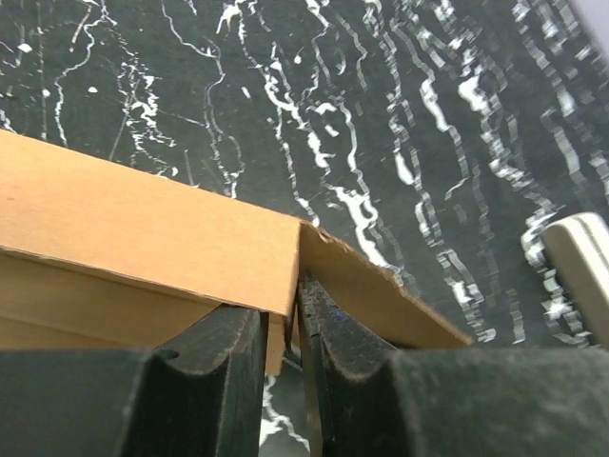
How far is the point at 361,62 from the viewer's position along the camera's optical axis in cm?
35.4

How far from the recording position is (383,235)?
29.3cm

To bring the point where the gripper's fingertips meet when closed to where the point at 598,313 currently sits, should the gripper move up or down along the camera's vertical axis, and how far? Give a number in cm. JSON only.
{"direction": "down", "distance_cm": 4.6}

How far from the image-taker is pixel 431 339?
0.151 m

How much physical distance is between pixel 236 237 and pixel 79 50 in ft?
0.775

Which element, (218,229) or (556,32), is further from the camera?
(556,32)

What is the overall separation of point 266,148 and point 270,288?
0.645 feet

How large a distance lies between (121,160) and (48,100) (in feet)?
0.191

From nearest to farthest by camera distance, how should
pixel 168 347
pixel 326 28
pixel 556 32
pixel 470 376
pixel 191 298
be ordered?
1. pixel 470 376
2. pixel 168 347
3. pixel 191 298
4. pixel 326 28
5. pixel 556 32

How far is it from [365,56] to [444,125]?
91 mm

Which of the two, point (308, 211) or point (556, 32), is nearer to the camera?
point (308, 211)

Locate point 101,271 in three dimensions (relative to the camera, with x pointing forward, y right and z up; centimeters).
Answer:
(9.4, -4.8, -1.0)

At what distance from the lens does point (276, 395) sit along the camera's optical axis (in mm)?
227

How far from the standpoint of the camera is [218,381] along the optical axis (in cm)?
5.4

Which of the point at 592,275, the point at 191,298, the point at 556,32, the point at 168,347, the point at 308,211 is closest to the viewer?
the point at 168,347

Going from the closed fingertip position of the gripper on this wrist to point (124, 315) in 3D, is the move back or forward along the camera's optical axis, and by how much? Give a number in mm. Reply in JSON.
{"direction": "back", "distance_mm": 42}

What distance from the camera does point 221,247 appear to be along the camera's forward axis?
0.348ft

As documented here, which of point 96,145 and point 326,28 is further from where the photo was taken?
point 326,28

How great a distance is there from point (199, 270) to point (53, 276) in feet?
0.119

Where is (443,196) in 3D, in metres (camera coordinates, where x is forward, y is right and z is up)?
(0.328, 0.109, 0.025)

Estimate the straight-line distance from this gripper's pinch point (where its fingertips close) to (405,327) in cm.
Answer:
4.8

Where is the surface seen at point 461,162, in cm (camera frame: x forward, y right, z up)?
(35.0, 13.1, 5.5)

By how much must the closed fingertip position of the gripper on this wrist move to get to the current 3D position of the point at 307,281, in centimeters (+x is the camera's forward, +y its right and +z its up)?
(-1.8, 0.9, 0.2)

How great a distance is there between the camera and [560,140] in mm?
411

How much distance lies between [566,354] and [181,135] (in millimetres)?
264

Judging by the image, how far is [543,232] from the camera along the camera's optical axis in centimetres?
34.5

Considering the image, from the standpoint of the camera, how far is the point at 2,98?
0.235 metres
